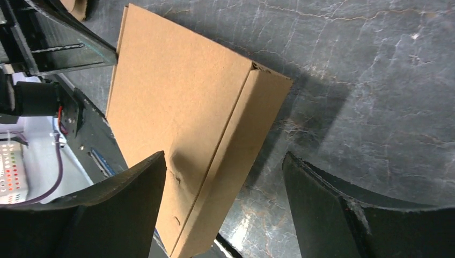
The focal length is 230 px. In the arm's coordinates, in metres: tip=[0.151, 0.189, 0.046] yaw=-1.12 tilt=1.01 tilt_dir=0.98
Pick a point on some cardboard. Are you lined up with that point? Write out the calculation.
Cardboard: at (196, 99)
Where the gripper would land if it went straight down: (223, 155)
Error right in the image ≈ -0.007 m
Error up in the image ≈ 0.036 m
Image right, in the arm's axes = (cos(yaw), sin(yaw)) = (cos(-1.12), sin(-1.12)) = (0.436, -0.900)
Image up, in the arm's axes = (-sin(yaw), cos(yaw)) = (0.900, 0.436)
Move = error right × image right + error up × image up = -0.007 × (0.436, -0.900) + 0.036 × (0.900, 0.436) = (0.029, 0.022) m
New position = tip + move = (0.151, 0.189) + (0.029, 0.022) = (0.180, 0.211) m
Distance to move = √(0.029² + 0.022²) = 0.036 m
Lined up (within 0.02 m)? 0.036 ≥ 0.02, so no
